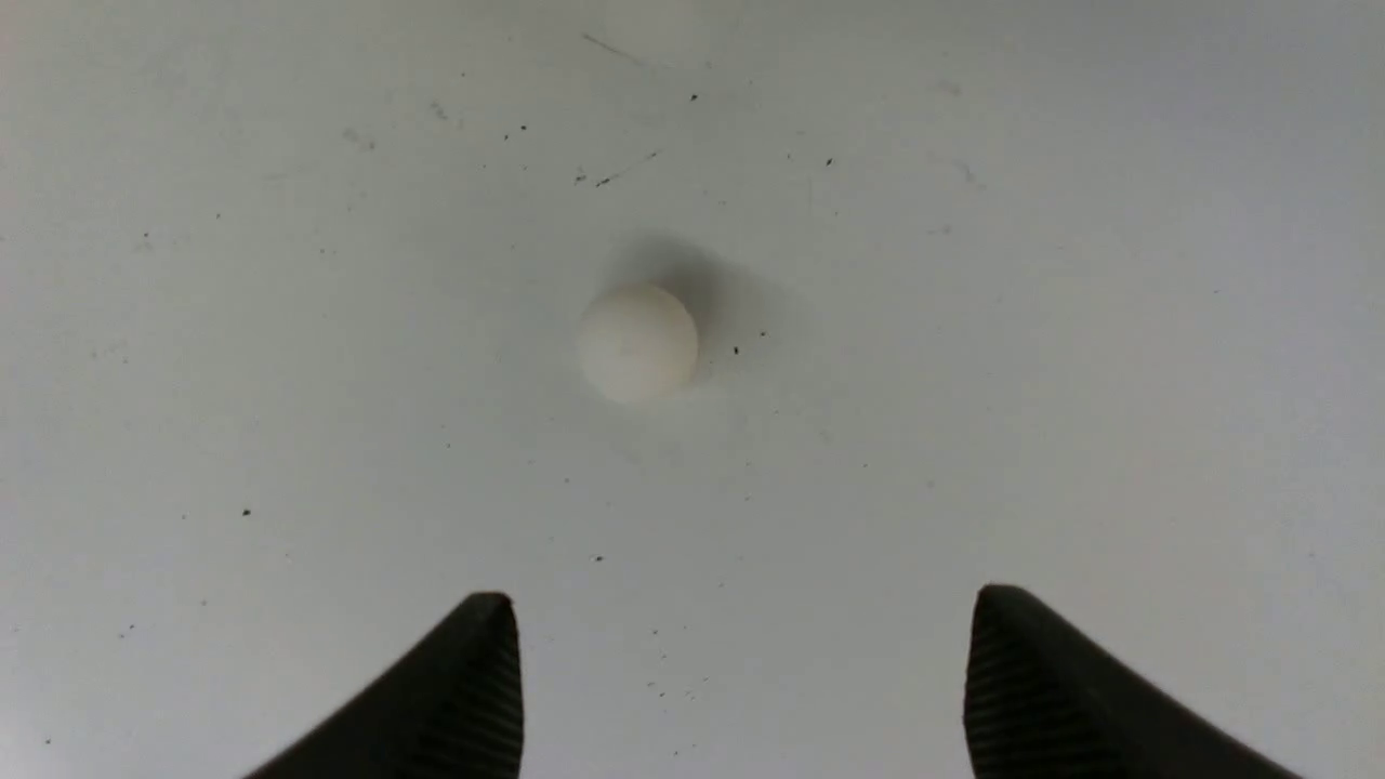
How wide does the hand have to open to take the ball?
4.3 cm

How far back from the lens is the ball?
34.2 cm

